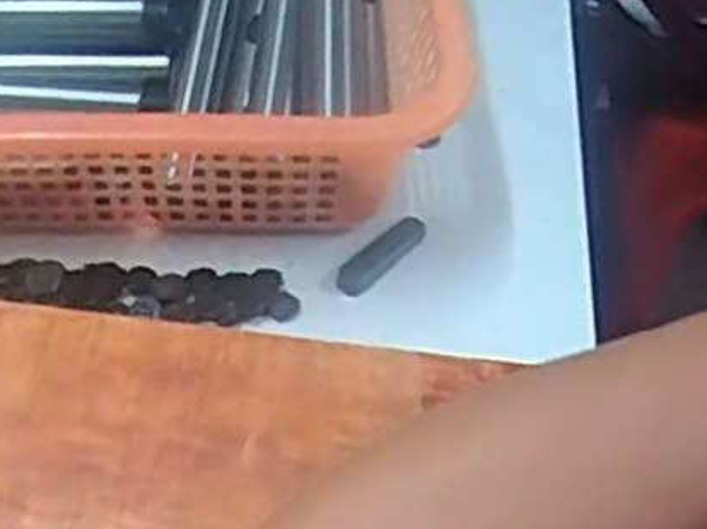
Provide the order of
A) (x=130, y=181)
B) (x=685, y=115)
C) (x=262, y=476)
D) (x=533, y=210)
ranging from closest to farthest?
1. (x=262, y=476)
2. (x=130, y=181)
3. (x=533, y=210)
4. (x=685, y=115)

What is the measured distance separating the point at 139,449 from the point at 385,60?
21.3 cm

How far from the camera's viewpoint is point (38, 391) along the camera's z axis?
43.5 cm

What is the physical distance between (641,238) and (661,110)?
0.568 ft

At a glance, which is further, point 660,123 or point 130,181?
point 660,123

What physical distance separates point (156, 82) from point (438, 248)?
15.5 cm

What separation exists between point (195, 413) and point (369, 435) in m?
0.07

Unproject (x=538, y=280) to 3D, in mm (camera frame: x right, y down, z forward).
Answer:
(81, 7, 513)

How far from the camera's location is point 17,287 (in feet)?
1.55

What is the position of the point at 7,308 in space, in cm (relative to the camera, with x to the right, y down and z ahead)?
(-14.0, 1.8, 45.8)

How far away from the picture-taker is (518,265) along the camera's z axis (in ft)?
1.69

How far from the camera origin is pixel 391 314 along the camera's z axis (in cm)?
49.3

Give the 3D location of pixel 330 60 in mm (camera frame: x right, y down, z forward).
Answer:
(-10, -89, 496)

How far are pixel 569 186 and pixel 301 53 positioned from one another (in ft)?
0.46

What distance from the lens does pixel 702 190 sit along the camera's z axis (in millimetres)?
1035

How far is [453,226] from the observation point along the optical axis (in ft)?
1.70

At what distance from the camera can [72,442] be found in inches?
16.63

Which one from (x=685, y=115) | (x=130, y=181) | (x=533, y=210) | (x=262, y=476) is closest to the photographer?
(x=262, y=476)

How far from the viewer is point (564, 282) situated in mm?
512

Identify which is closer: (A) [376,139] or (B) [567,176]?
(A) [376,139]

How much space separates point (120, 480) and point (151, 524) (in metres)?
0.02

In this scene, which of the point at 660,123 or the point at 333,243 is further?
the point at 660,123

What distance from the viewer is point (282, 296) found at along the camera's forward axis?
48.3 centimetres
